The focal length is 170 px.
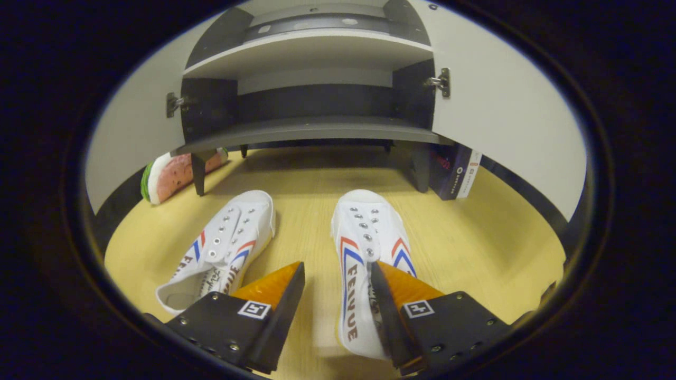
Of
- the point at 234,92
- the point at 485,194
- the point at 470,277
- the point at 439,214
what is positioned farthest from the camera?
the point at 234,92

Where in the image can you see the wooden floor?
(491,231)

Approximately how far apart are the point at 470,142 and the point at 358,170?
26.8 cm

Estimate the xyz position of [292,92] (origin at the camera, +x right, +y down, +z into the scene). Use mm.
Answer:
(-139, -340, 408)

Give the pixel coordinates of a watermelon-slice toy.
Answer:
(169, 177)

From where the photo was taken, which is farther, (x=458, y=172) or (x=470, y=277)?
(x=458, y=172)

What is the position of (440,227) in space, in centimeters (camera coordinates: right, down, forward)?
(15.6, 6.0, 22.2)

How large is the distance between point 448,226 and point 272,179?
14.17 inches

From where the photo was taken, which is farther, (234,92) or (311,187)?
(234,92)

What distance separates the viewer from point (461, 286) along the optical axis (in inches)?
5.12

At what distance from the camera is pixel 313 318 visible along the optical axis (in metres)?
0.116

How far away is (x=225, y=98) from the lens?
0.334 m

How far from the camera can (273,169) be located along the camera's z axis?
405 millimetres

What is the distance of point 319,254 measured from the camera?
18.9 centimetres

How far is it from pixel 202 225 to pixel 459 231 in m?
0.422

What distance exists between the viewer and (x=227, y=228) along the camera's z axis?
6.28 inches

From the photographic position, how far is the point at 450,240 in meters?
0.198

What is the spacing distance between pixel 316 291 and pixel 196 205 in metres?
0.311

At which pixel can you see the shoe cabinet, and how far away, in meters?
(312,129), 0.216 meters

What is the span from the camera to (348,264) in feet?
0.433

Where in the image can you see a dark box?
(453, 171)
